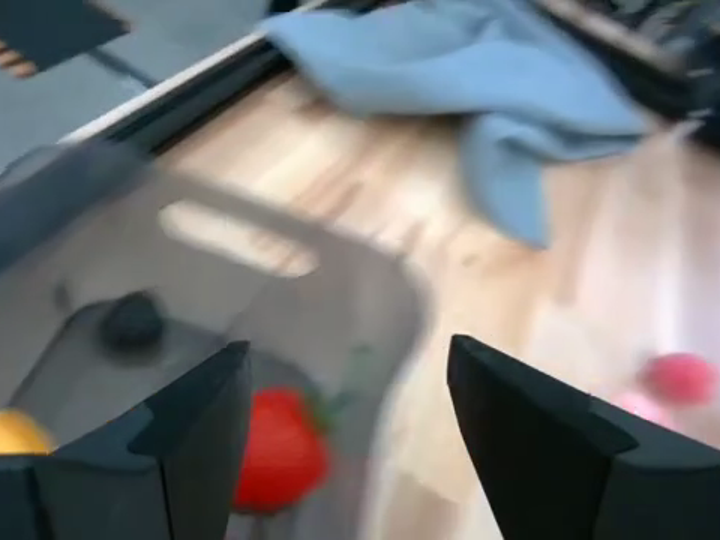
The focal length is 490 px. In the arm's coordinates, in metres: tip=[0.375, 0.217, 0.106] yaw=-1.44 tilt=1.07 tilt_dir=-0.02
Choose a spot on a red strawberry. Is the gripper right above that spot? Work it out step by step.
Red strawberry: pixel (287, 450)
Spot straight below the gripper: (279, 468)
Error right in the image: about 0.003 m
Error up in the image: about 0.006 m
Image right, in the arm's axes = (cos(yaw), sin(yaw)) = (cos(-1.44), sin(-1.44)) = (0.130, -0.991)
Image up, in the arm's axes = (-sin(yaw), cos(yaw)) = (0.991, 0.130)
Move = error right * image right + error up * image up = 0.003 * (0.130, -0.991) + 0.006 * (0.991, 0.130) = (0.006, -0.002) m
Target = tip + move = (0.375, 0.217) + (0.006, -0.002) = (0.381, 0.215) m
Length of the move = sqrt(0.006^2 + (-0.002)^2) = 0.006 m
Lined up (within 0.02 m)? 0.006 < 0.02, so yes
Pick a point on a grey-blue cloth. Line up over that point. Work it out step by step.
Grey-blue cloth: pixel (426, 57)
Spot straight below the gripper: (279, 468)
Error right in the image: about 0.098 m
Error up in the image: about 0.300 m
Image right, in the arm's axes = (cos(yaw), sin(yaw)) = (cos(-1.44), sin(-1.44)) = (0.130, -0.991)
Image up, in the arm's axes = (-sin(yaw), cos(yaw)) = (0.991, 0.130)
Move = error right * image right + error up * image up = 0.098 * (0.130, -0.991) + 0.300 * (0.991, 0.130) = (0.310, -0.058) m
Target = tip + move = (0.375, 0.217) + (0.310, -0.058) = (0.685, 0.159) m
Length of the move = sqrt(0.310^2 + (-0.058)^2) = 0.315 m
Already lined up (within 0.02 m)? 0.315 >= 0.02, so no
